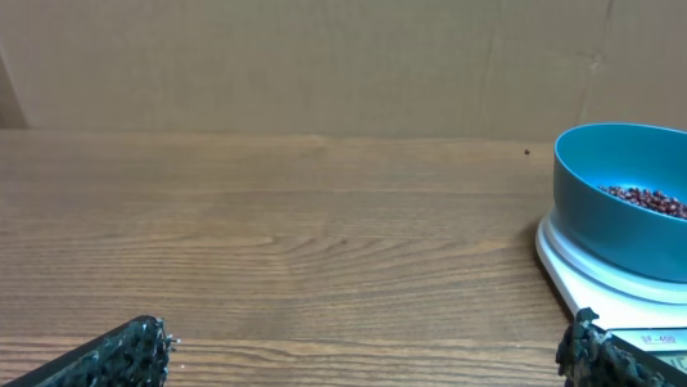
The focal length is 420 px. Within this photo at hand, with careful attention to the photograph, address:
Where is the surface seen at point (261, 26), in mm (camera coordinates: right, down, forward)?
(-108, -221, 559)

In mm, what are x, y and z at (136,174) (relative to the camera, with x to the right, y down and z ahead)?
(-253, -24, 529)

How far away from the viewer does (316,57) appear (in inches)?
22.60

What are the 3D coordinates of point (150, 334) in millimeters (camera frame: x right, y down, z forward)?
(-42, 31, 94)

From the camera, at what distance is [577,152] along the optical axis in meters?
0.370

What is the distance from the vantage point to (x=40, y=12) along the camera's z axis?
0.571 m

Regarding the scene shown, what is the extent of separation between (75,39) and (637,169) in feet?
2.306

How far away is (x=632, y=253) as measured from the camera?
0.279 meters

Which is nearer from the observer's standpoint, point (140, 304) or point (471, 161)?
point (140, 304)

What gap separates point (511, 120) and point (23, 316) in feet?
1.955

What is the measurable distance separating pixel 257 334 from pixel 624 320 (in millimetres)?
263

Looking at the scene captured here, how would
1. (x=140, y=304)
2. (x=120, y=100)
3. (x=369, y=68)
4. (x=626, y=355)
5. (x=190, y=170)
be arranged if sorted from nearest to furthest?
(x=626, y=355)
(x=140, y=304)
(x=190, y=170)
(x=369, y=68)
(x=120, y=100)

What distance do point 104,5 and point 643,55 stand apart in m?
0.725

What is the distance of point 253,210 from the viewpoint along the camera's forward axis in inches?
17.88

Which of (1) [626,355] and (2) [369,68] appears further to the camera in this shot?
(2) [369,68]

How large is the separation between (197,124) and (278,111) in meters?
0.125

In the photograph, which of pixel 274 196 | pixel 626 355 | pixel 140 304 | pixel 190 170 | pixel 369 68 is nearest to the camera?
pixel 626 355

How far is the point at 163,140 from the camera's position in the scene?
2.025 ft

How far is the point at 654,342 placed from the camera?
265 mm

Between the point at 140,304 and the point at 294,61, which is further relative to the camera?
the point at 294,61

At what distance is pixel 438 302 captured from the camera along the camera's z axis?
0.331m

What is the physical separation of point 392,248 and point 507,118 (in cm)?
32.9

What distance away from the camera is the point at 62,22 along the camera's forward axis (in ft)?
1.889
